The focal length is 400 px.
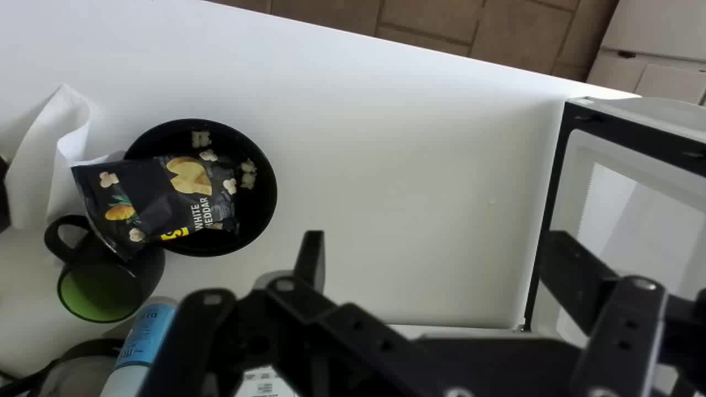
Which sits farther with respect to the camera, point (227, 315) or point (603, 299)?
point (603, 299)

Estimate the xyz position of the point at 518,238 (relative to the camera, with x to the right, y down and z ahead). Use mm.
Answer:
(266, 63, 662)

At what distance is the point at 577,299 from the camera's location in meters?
0.135

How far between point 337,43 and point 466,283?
441 mm

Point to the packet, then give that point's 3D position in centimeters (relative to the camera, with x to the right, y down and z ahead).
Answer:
(157, 193), at (-21.9, -0.7, 44.8)

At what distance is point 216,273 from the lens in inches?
23.86

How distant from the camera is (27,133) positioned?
0.462 metres

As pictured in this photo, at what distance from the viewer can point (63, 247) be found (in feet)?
1.504

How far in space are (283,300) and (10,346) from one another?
2.340 ft

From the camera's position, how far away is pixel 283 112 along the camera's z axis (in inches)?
20.44

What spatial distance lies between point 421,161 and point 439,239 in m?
0.139

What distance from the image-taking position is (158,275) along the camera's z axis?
1.755 feet

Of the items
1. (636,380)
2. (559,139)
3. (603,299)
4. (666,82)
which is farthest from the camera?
(666,82)

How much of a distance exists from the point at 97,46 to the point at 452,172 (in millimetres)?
471

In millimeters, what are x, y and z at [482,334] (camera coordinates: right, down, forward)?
(227, 241, 724)

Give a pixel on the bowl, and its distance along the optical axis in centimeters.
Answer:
(258, 204), 53.7 centimeters

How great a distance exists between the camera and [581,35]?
148.4cm

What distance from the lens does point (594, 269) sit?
126 millimetres

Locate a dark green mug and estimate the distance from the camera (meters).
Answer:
(102, 286), 0.458 meters
